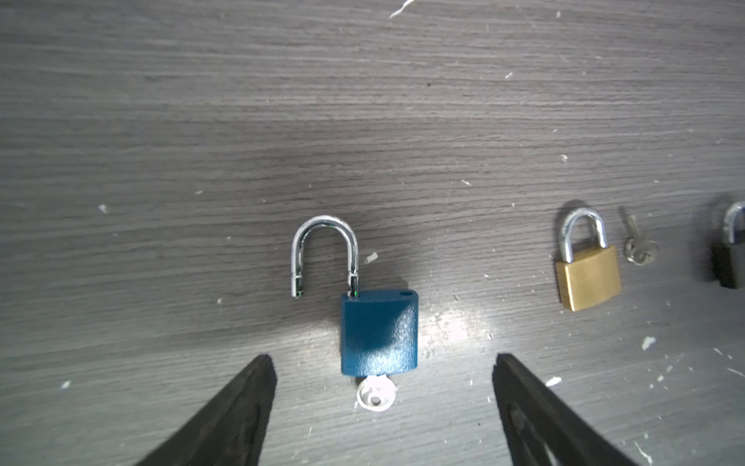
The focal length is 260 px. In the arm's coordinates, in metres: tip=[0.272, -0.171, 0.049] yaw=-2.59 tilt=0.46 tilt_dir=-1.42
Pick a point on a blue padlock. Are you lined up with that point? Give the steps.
Blue padlock: at (378, 313)
Where the gripper would land: (368, 337)
Error right in the picture ≈ 0.004 m
Error up in the picture ≈ 0.010 m
Picture right, in the arm's axes = (cos(yaw), sin(yaw)) = (cos(-2.59), sin(-2.59)) = (-0.852, -0.524)
Picture up, in the arm's axes = (-sin(yaw), cos(yaw)) = (0.524, -0.852)
Move = error right × picture right + error up × picture up = 0.004 × (-0.852, -0.524) + 0.010 × (0.524, -0.852) = (0.002, -0.011) m
New position = tip + move = (0.272, -0.171) + (0.002, -0.011) = (0.274, -0.182) m
Length of the move = √(0.002² + (-0.011)²) = 0.011 m
Lined up (within 0.02 m)? 0.011 < 0.02, so yes
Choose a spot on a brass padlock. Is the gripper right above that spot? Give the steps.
Brass padlock: at (588, 274)
Where the gripper would land: (368, 337)
Error right in the picture ≈ 0.124 m
Error up in the picture ≈ 0.021 m
Picture right, in the arm's axes = (cos(yaw), sin(yaw)) = (cos(-2.59), sin(-2.59)) = (-0.852, -0.524)
Picture up, in the arm's axes = (-sin(yaw), cos(yaw)) = (0.524, -0.852)
Move = error right × picture right + error up × picture up = 0.124 × (-0.852, -0.524) + 0.021 × (0.524, -0.852) = (-0.095, -0.083) m
New position = tip + move = (0.272, -0.171) + (-0.095, -0.083) = (0.177, -0.254) m
Length of the move = √((-0.095)² + (-0.083)²) = 0.126 m
Lined up (within 0.02 m)? 0.126 ≥ 0.02, so no
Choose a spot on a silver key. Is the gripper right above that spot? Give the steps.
Silver key: at (640, 248)
Where the gripper would land: (368, 337)
Error right in the picture ≈ 0.170 m
Error up in the picture ≈ 0.033 m
Picture right, in the arm's axes = (cos(yaw), sin(yaw)) = (cos(-2.59), sin(-2.59)) = (-0.852, -0.524)
Picture up, in the arm's axes = (-sin(yaw), cos(yaw)) = (0.524, -0.852)
Move = error right × picture right + error up × picture up = 0.170 × (-0.852, -0.524) + 0.033 × (0.524, -0.852) = (-0.128, -0.117) m
New position = tip + move = (0.272, -0.171) + (-0.128, -0.117) = (0.144, -0.288) m
Length of the move = √((-0.128)² + (-0.117)²) = 0.173 m
Lined up (within 0.02 m)? 0.173 ≥ 0.02, so no
